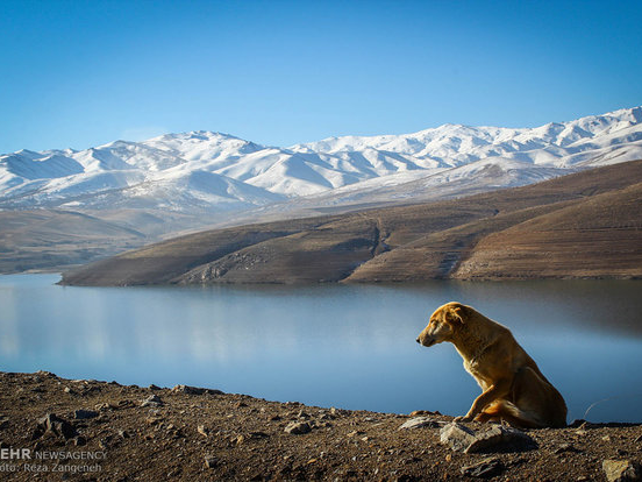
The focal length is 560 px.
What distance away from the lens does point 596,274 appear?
46.2m

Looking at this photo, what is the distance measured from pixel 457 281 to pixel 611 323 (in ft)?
72.8

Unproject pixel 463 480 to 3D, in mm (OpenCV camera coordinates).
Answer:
(1080, 1811, 4204)

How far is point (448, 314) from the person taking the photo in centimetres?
567

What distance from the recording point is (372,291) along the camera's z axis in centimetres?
4998

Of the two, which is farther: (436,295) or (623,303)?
(436,295)

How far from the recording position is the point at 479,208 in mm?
78996

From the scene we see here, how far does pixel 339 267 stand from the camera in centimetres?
6162

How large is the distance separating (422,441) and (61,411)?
434 cm

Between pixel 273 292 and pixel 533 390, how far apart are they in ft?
164

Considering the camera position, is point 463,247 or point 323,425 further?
point 463,247

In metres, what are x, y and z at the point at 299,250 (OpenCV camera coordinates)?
(-2.59, 1.20, 67.67)

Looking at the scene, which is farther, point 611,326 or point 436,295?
point 436,295

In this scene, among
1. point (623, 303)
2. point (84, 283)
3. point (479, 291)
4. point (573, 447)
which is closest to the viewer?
point (573, 447)

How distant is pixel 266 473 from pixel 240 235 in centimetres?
7553

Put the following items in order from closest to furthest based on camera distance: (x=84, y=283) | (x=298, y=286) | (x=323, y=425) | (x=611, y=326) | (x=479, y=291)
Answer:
(x=323, y=425)
(x=611, y=326)
(x=479, y=291)
(x=298, y=286)
(x=84, y=283)

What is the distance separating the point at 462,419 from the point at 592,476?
1632mm

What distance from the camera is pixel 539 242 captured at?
5443 centimetres

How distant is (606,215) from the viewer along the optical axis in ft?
183

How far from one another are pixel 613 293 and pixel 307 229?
46.2 meters

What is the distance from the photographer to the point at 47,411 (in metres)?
6.66

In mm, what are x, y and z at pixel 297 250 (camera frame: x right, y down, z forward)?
(-2870, 1200, 67738)

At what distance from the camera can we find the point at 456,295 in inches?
1717
